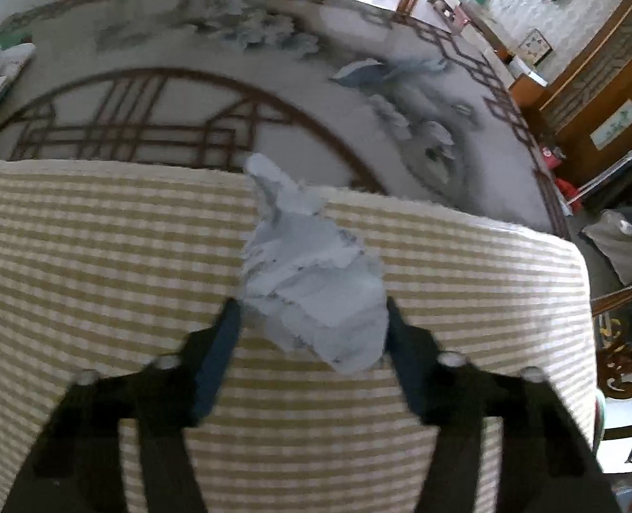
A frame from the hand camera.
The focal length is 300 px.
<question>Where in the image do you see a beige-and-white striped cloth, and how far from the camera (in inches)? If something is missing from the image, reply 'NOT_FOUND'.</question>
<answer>74,240, 5 in</answer>
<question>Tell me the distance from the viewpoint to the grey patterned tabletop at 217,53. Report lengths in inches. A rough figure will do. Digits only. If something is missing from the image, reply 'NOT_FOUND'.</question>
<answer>8</answer>
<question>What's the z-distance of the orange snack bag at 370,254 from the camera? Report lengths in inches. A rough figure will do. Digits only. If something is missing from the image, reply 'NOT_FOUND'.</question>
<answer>NOT_FOUND</answer>
